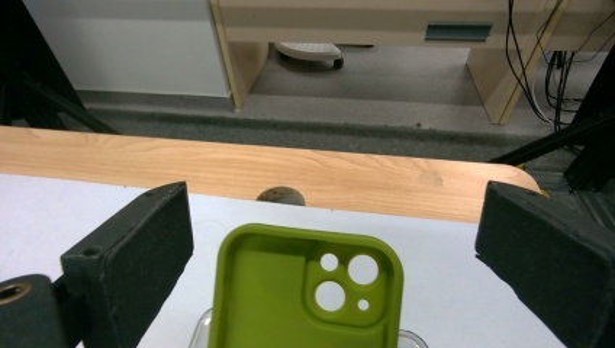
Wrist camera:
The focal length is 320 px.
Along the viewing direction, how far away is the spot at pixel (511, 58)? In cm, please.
115.3
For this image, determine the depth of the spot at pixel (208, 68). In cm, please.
137.3
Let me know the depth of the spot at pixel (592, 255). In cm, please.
6.1
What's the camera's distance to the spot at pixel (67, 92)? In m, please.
1.253
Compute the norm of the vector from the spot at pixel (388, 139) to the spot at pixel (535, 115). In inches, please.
27.7
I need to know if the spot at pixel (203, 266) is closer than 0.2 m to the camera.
no
